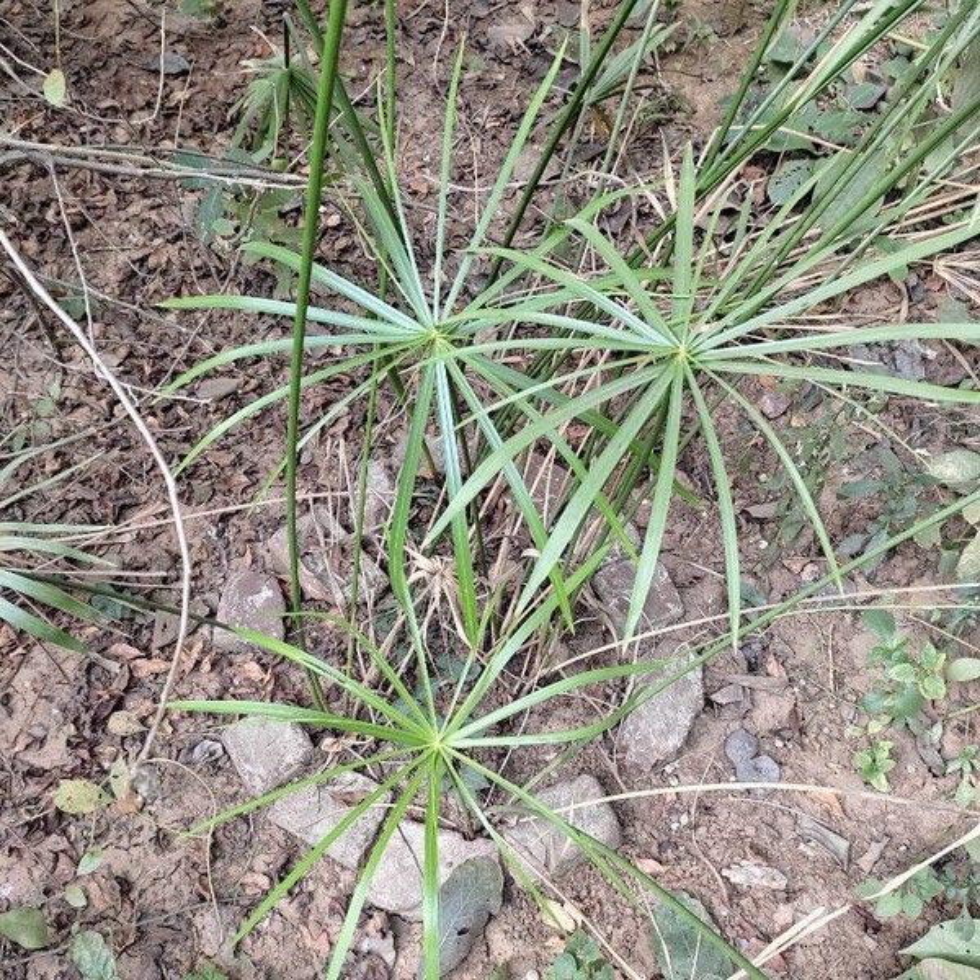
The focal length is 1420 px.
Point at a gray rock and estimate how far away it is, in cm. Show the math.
Position in the image: (662, 714)
Endpoints: (634, 771), (685, 657)
Size in pixels = √((685 − 634)² + (771 − 657)²) = 125 px
True size ≈ 10.5 cm
Depth = focal length × true size ÷ size in pixels = 1420 × 10.5 ÷ 125 = 119.3 cm
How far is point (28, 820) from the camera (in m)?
1.16
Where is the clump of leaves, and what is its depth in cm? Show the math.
Position in the image: (900, 675)
Endpoints: (889, 613), (908, 726)
Size in pixels = √((908 − 889)² + (726 − 613)²) = 115 px
True size ≈ 9.4 cm
Depth = focal length × true size ÷ size in pixels = 1420 × 9.4 ÷ 115 = 116.1 cm
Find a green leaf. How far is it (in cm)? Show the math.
Position in the image: (467, 907)
Endpoints: (441, 974), (485, 858)
Size in pixels = √((485 − 441)² + (974 − 858)²) = 124 px
True size ≈ 9.7 cm
Depth = focal length × true size ÷ size in pixels = 1420 × 9.7 ÷ 124 = 111.1 cm
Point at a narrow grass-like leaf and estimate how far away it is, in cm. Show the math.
Position in the image: (722, 510)
Endpoints: (686, 366), (735, 647)
Size in pixels = √((735 − 686)² + (647 − 366)²) = 285 px
True size ≈ 18.4 cm
Depth = focal length × true size ÷ size in pixels = 1420 × 18.4 ÷ 285 = 91.7 cm
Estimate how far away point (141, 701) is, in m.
1.22
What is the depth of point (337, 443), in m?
1.34
